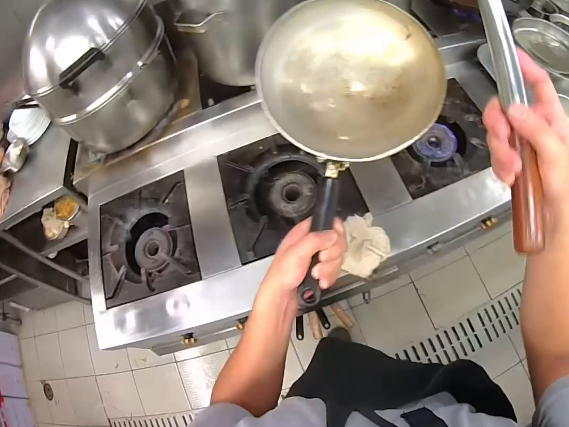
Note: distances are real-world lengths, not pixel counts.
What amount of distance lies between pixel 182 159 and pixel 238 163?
7.17 inches

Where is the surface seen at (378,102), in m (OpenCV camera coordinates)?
(0.145, -0.175, 0.484)

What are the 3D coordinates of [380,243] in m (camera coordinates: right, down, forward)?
(0.192, 0.063, 0.648)

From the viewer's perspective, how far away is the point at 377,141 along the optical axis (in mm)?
442

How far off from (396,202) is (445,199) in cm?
14.4

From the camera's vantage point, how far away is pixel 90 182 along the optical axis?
909 millimetres

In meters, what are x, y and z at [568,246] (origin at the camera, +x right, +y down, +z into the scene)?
(0.262, 0.042, 0.223)

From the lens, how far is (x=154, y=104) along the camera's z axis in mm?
792

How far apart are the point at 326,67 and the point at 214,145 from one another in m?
0.446

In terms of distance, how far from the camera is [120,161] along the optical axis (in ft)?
2.910

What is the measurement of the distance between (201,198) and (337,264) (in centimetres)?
51.3

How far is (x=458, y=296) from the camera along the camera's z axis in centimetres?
129.6

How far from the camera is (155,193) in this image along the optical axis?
2.807 ft

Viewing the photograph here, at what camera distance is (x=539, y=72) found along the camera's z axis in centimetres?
20.3

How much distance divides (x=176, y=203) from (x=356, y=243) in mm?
456

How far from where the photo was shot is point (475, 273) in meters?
1.294

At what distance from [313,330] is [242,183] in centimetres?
72.8

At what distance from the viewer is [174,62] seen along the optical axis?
810 mm
